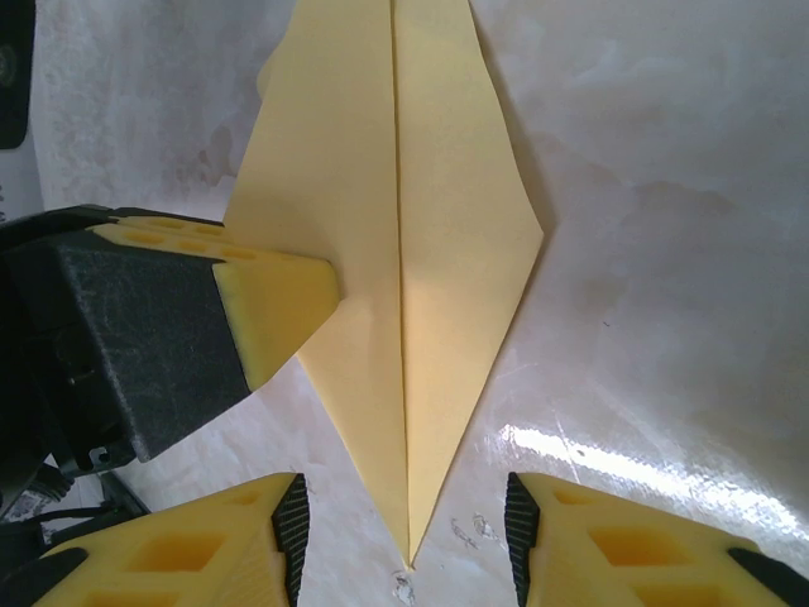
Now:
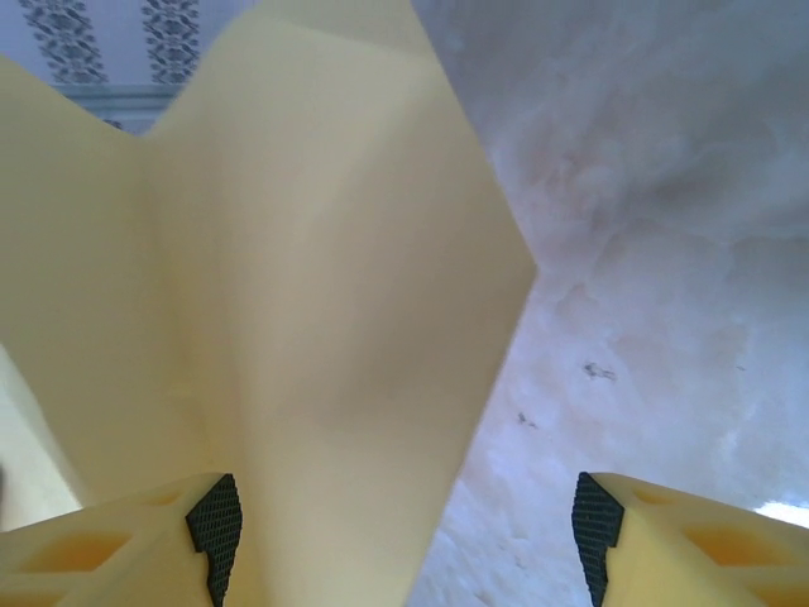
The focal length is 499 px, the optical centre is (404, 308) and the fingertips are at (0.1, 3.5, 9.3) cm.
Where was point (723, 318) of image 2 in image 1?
[606, 267]
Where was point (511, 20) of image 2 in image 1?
out of view
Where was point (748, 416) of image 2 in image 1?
[598, 373]
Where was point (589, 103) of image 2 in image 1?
out of view
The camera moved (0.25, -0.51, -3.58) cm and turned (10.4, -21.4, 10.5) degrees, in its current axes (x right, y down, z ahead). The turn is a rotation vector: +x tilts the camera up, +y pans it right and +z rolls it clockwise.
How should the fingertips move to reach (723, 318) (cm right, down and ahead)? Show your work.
In image 1: (606, 267)
Lens distortion: small
With the camera's turn undone = (606, 267) rotated by (-10.4, 21.4, -10.5) degrees = (867, 294)
Disparity in x = 867 - 723 = 144 px
Pixels from centre = 867 - 404 = 463 px
Depth = (focal length × move right - pixels from centre × move ahead) / disparity = (499 × 0.25 - 463 × (-3.58)) / 144 = (124.75 - (-1657.54)) / 144 = 1782.29 / 144 = 12.4 cm
Right of the camera = (x - centre x) × depth / focal length = (723 - 404) × 12.4 / 499 = 7.9 cm
Down from the camera = (y - centre y) × depth / focal length = (318 - 308) × 12.4 / 499 = 0.2 cm
Offset = (right, down, depth) - fingertips = (7.9, 0.2, 12.4) - (0.1, 3.5, 9.3) = (7.8, -3.3, 3.1) cm
Would the fingertips close on that exact spot? no
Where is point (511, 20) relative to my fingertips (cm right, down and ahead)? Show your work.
In image 1: out of view, so can't triangulate
Depth by eye ≈ 17.9 cm
Right of the camera ≈ 3.9 cm
Down from the camera ≈ -10.5 cm
Offset = (right, down, depth) - fingertips = (3.9, -10.5, 17.9) - (0.1, 3.5, 9.3) = (3.8, -14.0, 8.6) cm
Would the fingertips close on that exact spot? no
